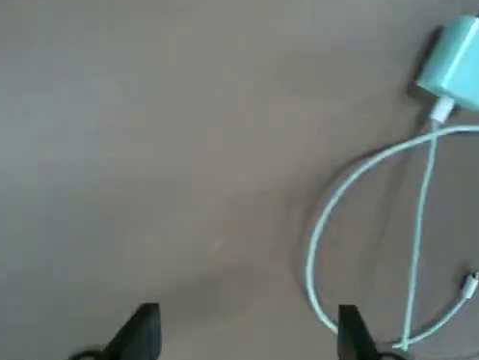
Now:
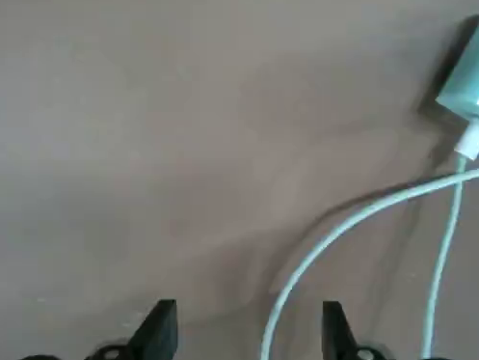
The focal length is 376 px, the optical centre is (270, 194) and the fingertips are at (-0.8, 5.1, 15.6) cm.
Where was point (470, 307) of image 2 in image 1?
[445, 227]
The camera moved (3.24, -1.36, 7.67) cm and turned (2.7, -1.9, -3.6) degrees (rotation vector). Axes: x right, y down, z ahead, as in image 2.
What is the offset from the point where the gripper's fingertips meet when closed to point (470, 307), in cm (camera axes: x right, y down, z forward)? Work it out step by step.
In image 1: (445, 227)
Lens distortion: small
Corrected for the turn = (445, 227) rotated by (-2.7, 1.9, 3.6) degrees = (458, 257)
Shift in y = 257 − 307 = -50 px
Pixels from centre = 257 − 194 = 63 px
Depth = (focal length × move down − pixels from centre × move ahead) / shift = (376 × (-1.36) − 63 × 7.67) / (-50) = (-511.36 − 483.21) / (-50) = -994.57 / (-50) = 19.9 cm
Right of the camera = (x − centre x) × depth / focal length = (470 − 270) × 19.9 / 376 = 10.6 cm
Down from the camera = (y − centre y) × depth / focal length = (307 − 194) × 19.9 / 376 = 6.0 cm
Offset = (right, down, depth) − fingertips = (10.6, 6.0, 19.9) − (-0.8, 5.1, 15.6) = (11.4, 0.9, 4.3) cm
If I closed now, would that point be between the fingertips? no
